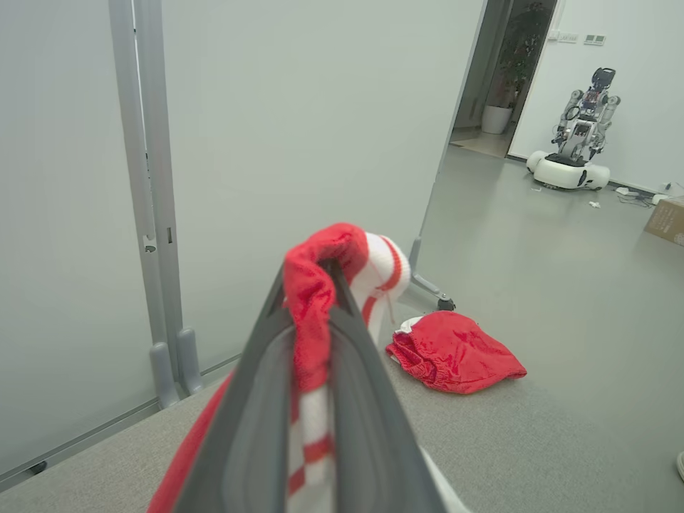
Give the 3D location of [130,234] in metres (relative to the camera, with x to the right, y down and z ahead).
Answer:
(-0.375, -0.040, 0.575)

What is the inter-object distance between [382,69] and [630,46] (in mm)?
3480

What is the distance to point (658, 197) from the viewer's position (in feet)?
10.277

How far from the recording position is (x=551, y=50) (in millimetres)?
3503

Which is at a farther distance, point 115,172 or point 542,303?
point 542,303

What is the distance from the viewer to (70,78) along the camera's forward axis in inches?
16.53

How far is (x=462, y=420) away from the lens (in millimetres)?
535

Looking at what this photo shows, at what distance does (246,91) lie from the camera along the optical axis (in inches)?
24.69

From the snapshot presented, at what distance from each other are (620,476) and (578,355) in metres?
0.907

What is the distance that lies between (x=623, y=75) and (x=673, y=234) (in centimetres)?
161.9

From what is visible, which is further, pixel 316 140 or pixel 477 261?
pixel 477 261

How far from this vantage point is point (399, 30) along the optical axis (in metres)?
0.839

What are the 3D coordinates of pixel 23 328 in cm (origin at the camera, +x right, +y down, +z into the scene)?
(-52.3, 12.1, 50.4)

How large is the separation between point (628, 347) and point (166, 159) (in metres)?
1.658

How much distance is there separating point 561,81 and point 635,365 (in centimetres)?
323.2

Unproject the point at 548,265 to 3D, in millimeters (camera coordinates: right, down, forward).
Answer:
(1047, 43, 1882)

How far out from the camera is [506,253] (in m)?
1.948

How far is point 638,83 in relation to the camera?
10.105 ft

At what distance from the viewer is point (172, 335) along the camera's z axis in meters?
0.743

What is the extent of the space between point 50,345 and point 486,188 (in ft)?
9.950

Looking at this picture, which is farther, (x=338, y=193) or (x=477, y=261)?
(x=477, y=261)

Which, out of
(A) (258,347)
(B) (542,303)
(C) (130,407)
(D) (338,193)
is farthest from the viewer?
(B) (542,303)

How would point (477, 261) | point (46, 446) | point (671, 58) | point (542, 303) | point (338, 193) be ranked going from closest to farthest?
point (46, 446), point (338, 193), point (542, 303), point (477, 261), point (671, 58)
